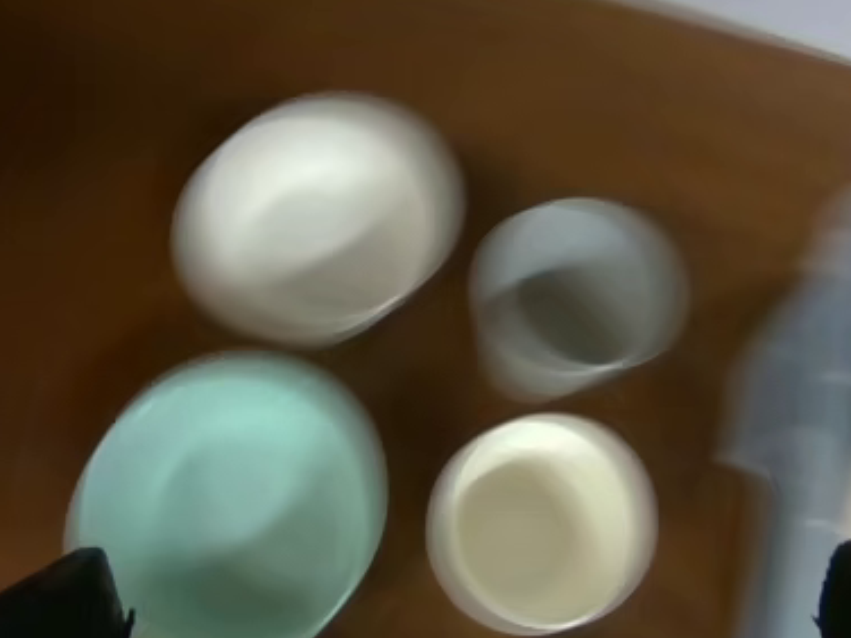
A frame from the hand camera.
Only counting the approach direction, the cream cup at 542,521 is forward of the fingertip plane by 168mm.
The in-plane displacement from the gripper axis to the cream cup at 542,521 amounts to 26mm right and 135mm down.
